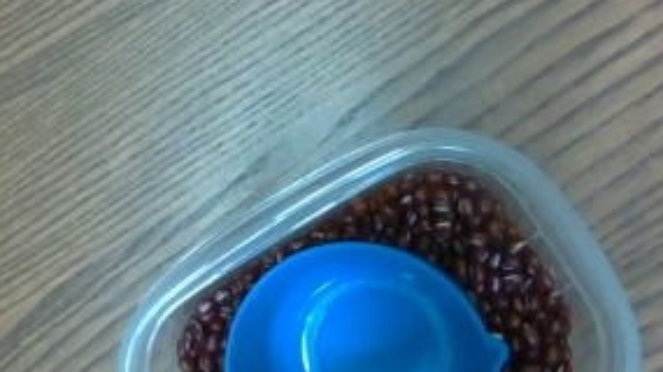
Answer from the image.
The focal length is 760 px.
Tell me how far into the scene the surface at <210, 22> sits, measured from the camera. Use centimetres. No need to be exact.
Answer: around 32 cm
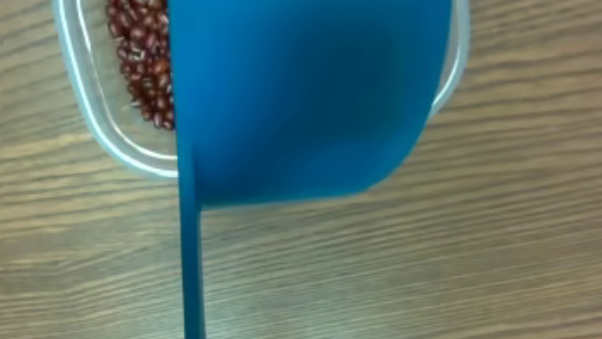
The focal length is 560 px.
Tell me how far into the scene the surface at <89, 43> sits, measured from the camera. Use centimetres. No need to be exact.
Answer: around 22 cm
